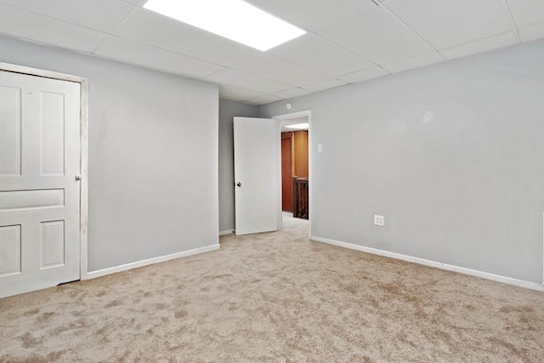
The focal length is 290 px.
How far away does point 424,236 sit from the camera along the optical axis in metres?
3.45

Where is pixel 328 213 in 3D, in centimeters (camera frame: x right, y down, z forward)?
(88, 49, 443)

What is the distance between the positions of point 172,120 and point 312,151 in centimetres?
217

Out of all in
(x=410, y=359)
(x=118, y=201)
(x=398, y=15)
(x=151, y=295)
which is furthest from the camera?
(x=118, y=201)

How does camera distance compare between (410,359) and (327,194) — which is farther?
(327,194)

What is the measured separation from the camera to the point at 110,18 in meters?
2.21

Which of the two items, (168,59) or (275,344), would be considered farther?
(168,59)

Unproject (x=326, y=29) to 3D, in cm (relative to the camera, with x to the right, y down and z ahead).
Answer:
(46, -129, 241)

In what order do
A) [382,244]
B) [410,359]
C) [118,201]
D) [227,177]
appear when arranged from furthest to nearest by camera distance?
[227,177] > [382,244] > [118,201] > [410,359]

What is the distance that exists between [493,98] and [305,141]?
16.8ft

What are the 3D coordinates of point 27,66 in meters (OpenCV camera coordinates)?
(-2.26, -1.07, 2.61)

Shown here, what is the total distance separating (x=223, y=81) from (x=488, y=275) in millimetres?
3830

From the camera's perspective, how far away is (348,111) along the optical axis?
13.5 ft

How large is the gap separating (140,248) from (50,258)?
85cm

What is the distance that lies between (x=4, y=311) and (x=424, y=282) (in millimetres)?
3756

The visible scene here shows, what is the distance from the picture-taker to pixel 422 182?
3.46 meters

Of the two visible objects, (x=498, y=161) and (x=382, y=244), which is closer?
(x=498, y=161)

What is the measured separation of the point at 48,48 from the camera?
272 centimetres

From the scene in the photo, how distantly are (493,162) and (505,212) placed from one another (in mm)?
511

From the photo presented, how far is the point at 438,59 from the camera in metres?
3.14

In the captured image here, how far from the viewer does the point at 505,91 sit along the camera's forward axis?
284 cm

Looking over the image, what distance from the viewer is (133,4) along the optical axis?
202 centimetres

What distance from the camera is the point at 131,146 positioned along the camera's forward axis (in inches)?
129
